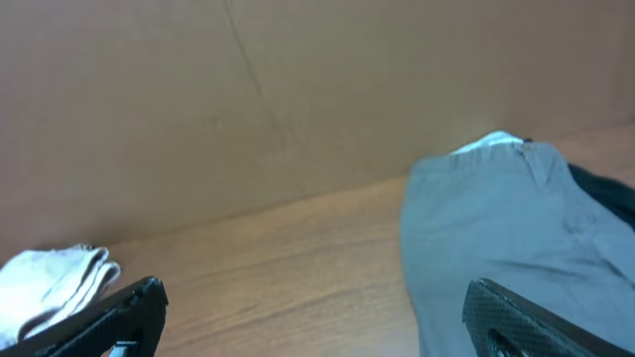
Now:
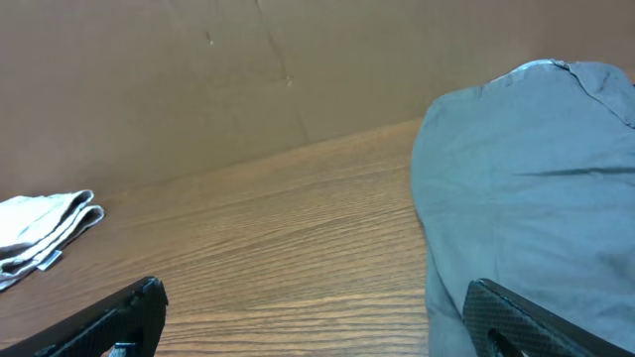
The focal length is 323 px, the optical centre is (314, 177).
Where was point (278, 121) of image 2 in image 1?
[279, 181]
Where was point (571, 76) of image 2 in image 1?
[526, 165]
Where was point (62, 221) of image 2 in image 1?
[83, 281]
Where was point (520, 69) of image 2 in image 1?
[487, 144]
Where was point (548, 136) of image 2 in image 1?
[508, 227]
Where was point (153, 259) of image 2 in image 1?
[183, 326]
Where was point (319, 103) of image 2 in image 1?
[316, 166]
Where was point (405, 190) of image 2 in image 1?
[397, 262]
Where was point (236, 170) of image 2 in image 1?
[242, 224]
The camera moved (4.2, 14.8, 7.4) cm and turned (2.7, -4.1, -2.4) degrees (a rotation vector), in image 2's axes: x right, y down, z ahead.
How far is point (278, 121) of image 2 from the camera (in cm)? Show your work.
Same point in image 1: (279, 181)
Lens distortion: small
Corrected for the turn = (279, 181) rotated by (-2.7, 4.1, 2.4) degrees = (302, 195)
Parallax in y = 195 - 121 = 74 px
Pixels from centre = 195 - 177 = 18 px
Depth = (focal length × move down - pixels from centre × move ahead) / parallax = (323 × 14.8 - 18 × 7.4) / 74 = (4780.4 - 133.2) / 74 = 4647.2 / 74 = 62.8 cm
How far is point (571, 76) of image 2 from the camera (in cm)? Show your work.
Same point in image 1: (526, 165)
Lens distortion: small
Corrected for the turn = (526, 165) rotated by (-2.7, 4.1, 2.4) degrees = (561, 190)
Parallax in y = 190 - 76 = 114 px
Pixels from centre = 190 - 177 = 13 px
Depth = (focal length × move down - pixels from centre × move ahead) / parallax = (323 × 14.8 - 13 × 7.4) / 114 = (4780.4 - 96.2) / 114 = 4684.2 / 114 = 41.1 cm
